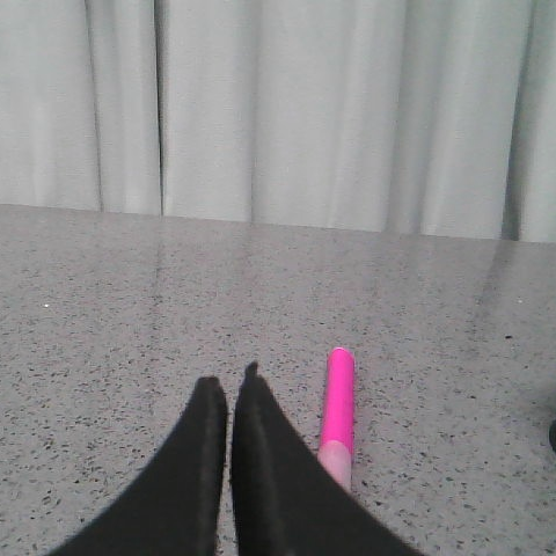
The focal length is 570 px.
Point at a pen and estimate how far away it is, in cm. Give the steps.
Position in the image: (337, 434)
Opposite edges: (323, 417), (352, 419)
Size in the image = √((352 - 323)² + (419 - 417)²) = 29 px
Physical size ≈ 1.4 cm
Distance = focal length × physical size / size in the image = 570 × 1.4 / 29 = 27.5 cm
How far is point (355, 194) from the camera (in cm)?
66.0
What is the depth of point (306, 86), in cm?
63.3
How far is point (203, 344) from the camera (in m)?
0.37
